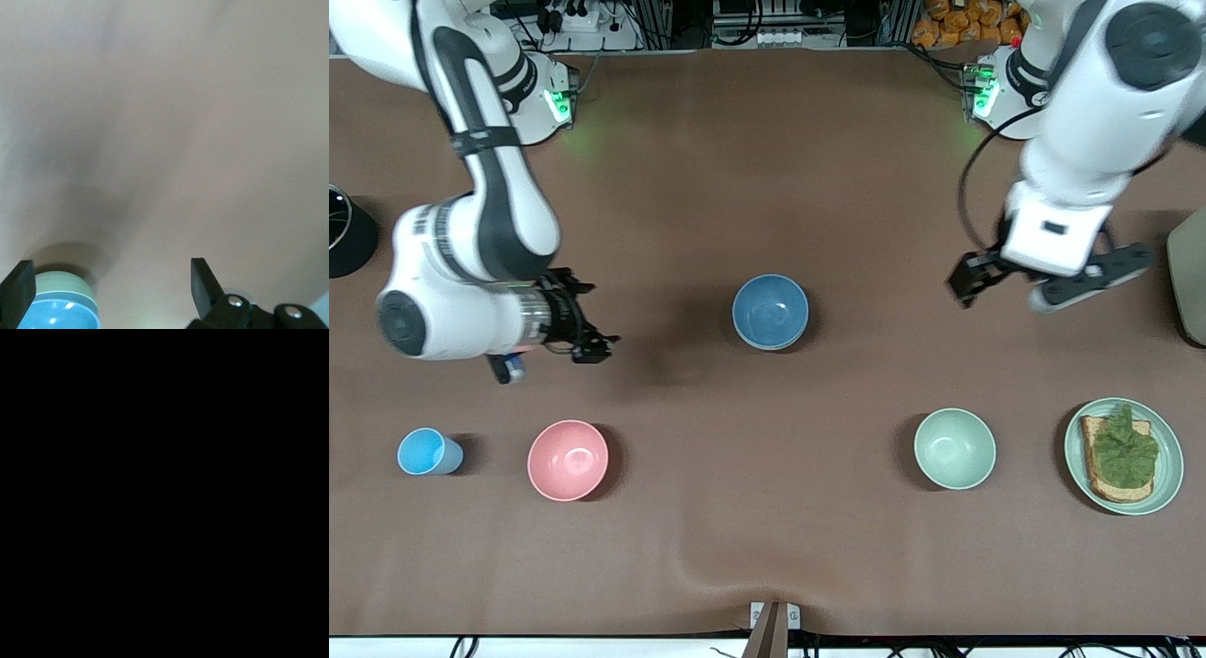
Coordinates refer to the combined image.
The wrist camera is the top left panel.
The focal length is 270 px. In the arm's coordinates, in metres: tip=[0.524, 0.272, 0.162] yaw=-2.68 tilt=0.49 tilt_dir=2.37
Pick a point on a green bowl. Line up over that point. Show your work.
Green bowl: at (63, 283)
Spot straight below the gripper: (94, 140)
Error right in the image ≈ -0.064 m
Error up in the image ≈ -0.197 m
Image right, in the arm's axes = (cos(yaw), sin(yaw)) = (cos(-2.68), sin(-2.68)) = (-0.895, -0.445)
Image up, in the arm's axes = (-sin(yaw), cos(yaw)) = (0.445, -0.895)
Move = error right × image right + error up × image up = -0.064 × (-0.895, -0.445) + (-0.197) × (0.445, -0.895) = (-0.030, 0.205) m
Target = tip + move = (0.524, 0.272) + (-0.030, 0.205) = (0.494, 0.477) m
Length of the move = √((-0.030)² + 0.205²) = 0.207 m
Lined up before moving (within 0.02 m)? 0.207 ≥ 0.02, so no
